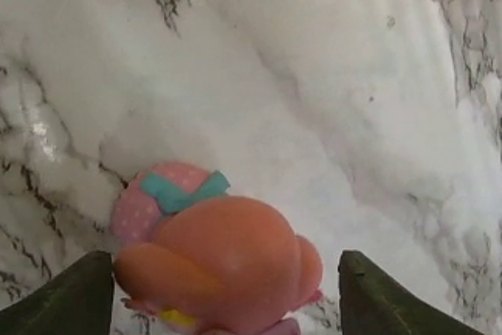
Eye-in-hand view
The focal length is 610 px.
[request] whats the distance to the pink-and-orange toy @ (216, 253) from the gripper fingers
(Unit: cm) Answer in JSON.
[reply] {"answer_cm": 0.4}
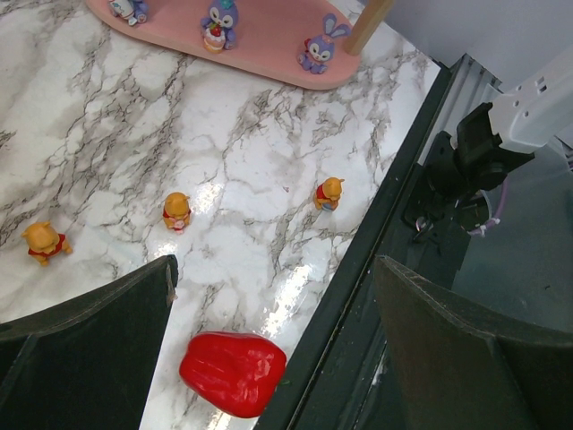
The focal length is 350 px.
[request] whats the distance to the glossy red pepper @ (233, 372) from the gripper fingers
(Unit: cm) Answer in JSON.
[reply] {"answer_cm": 19.6}
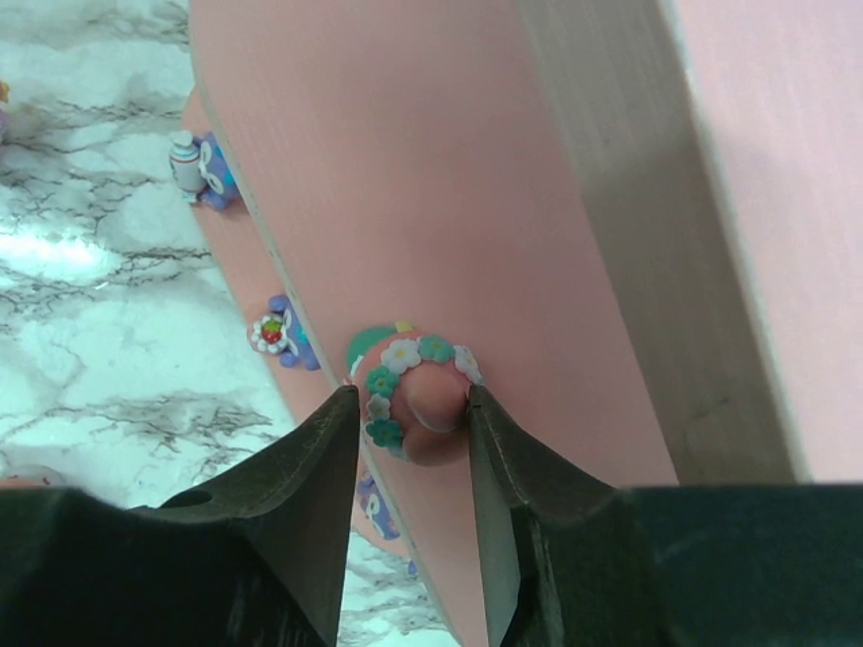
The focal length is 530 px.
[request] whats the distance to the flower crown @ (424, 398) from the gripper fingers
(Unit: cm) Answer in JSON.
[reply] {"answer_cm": 0.4}
